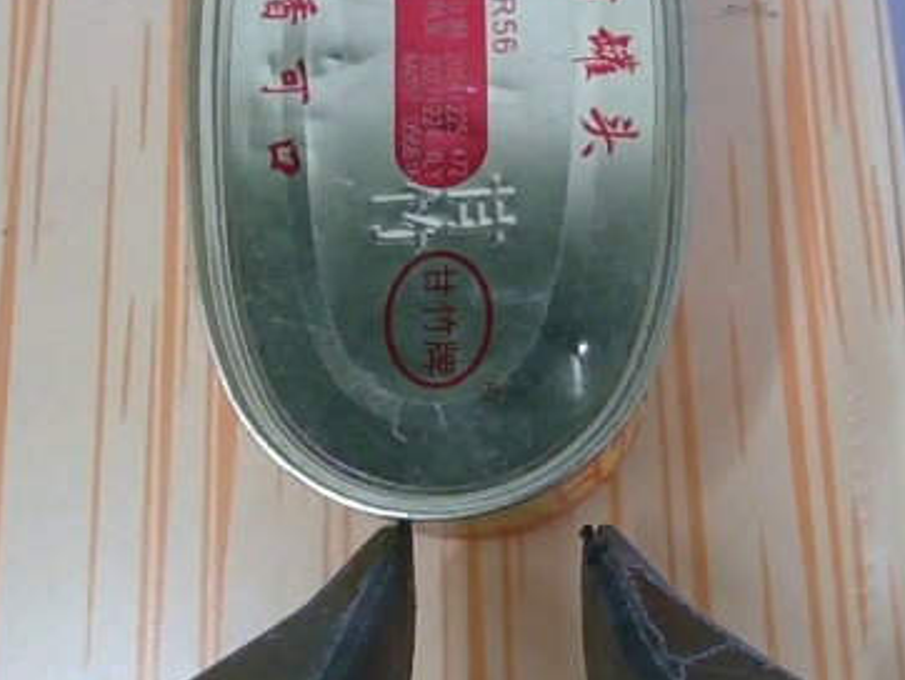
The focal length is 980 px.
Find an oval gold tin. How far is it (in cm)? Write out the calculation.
Location: (436, 173)
Endpoints: (191, 183), (686, 183)
Size in the image = 686 - 191 = 495 px
Physical size: about 6.6 cm
Depth = focal length * physical size / size in the image = 980 * 6.6 / 495 = 13.1 cm
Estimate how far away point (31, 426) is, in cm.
17.8
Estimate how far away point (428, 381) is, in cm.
13.0
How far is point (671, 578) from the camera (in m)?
0.164
